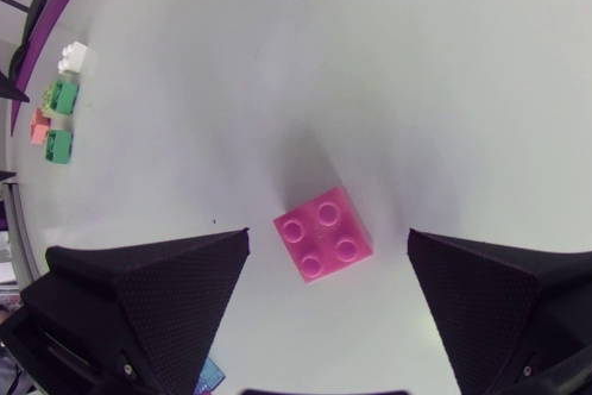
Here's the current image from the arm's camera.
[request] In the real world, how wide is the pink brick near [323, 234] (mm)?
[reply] Roughly 32 millimeters.
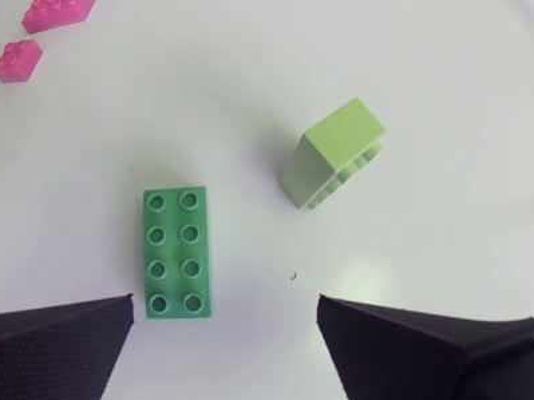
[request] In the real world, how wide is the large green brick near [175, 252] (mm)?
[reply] Roughly 31 millimeters.
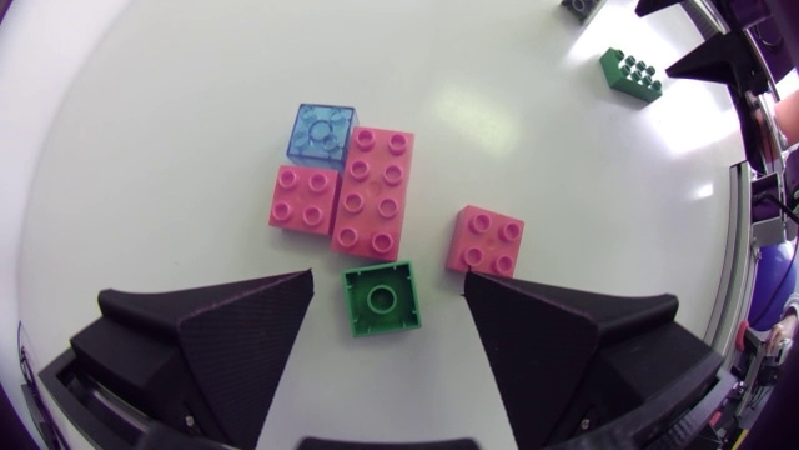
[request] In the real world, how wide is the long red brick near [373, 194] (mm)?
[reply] Roughly 31 millimeters.
